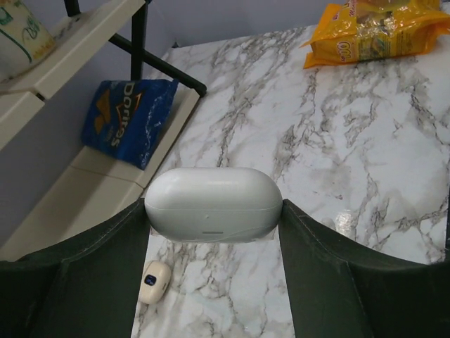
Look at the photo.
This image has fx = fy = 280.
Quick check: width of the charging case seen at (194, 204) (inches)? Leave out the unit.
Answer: 1.4
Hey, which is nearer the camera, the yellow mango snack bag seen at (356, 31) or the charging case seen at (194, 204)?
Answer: charging case
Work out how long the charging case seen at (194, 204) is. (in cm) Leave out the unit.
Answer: 6.4
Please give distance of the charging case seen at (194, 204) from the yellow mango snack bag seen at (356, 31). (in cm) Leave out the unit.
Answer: 44.4
